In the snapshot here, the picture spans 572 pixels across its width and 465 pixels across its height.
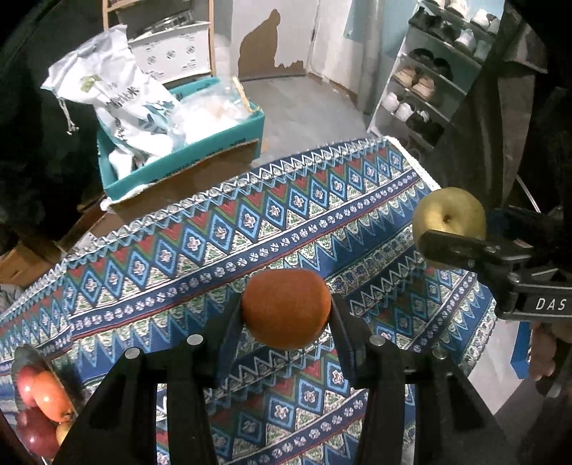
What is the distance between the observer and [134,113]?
29.0cm

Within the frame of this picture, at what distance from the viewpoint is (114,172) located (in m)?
0.343

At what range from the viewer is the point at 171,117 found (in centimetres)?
34.4

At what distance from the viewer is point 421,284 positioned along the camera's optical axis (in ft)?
0.852

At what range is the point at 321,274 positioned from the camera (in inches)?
10.04

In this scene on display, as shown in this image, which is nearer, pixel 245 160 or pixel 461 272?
pixel 461 272

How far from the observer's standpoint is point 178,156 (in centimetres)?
33.9

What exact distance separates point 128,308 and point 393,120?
48.84 inches

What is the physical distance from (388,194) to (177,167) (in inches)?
14.67

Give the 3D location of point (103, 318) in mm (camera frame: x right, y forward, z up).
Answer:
(-199, 168, -84)

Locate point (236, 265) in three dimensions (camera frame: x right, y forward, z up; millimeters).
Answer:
(-54, 241, -28)

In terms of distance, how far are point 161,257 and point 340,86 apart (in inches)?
66.86

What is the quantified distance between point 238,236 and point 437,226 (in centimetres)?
20.3

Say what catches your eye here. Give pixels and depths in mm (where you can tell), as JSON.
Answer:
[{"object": "fruit bowl", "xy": [21, 354]}, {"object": "patterned tablecloth", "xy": [200, 250], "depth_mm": 236}]

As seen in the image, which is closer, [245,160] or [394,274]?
[394,274]

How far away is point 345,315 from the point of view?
9.4cm

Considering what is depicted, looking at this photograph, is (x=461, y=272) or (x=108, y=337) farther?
(x=461, y=272)

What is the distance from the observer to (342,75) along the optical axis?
4.045 ft
